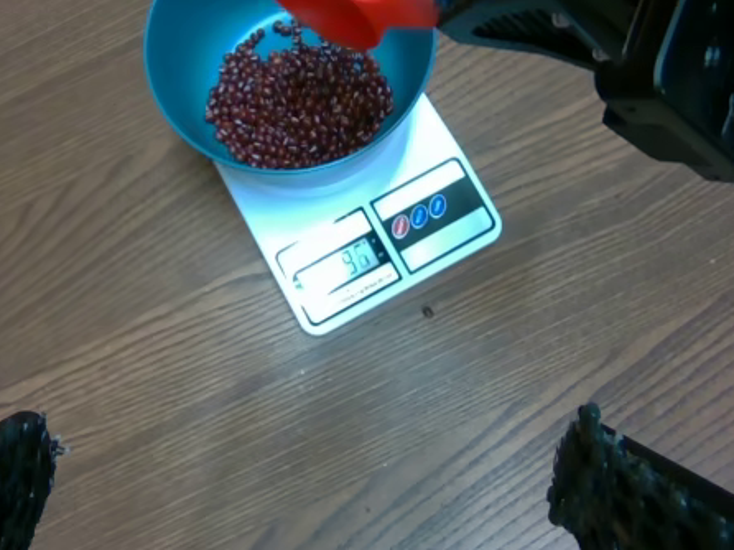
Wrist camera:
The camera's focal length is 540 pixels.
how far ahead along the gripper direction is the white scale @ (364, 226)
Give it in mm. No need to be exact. 262 mm
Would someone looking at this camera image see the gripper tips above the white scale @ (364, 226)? no
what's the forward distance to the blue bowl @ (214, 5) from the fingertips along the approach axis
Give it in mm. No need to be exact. 317 mm
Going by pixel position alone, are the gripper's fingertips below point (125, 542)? no
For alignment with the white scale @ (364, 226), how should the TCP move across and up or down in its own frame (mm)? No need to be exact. right by 34 mm and down by 69 mm
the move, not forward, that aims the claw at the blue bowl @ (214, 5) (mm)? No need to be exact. left by 66 mm and up by 65 mm
